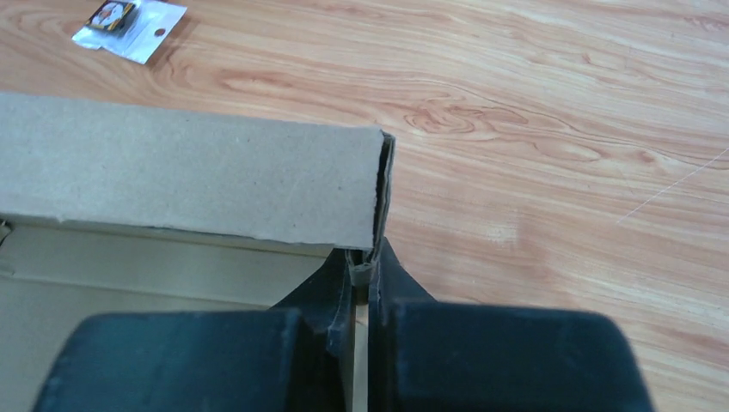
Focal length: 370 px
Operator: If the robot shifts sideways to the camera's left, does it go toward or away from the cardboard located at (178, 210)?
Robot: Toward
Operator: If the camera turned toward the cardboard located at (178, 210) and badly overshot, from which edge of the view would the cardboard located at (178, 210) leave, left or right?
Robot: Right
